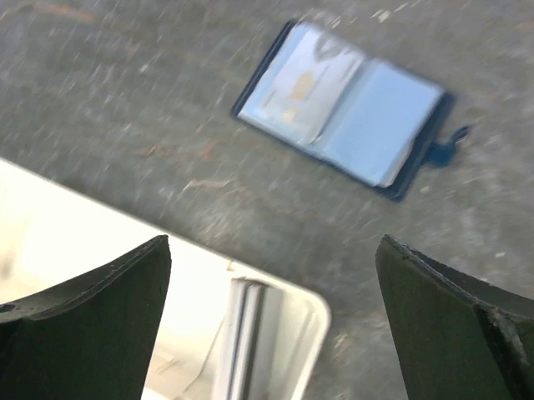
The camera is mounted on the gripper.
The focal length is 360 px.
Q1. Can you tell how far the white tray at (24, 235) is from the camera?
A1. around 30.4 cm

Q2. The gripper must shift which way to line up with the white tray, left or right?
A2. left

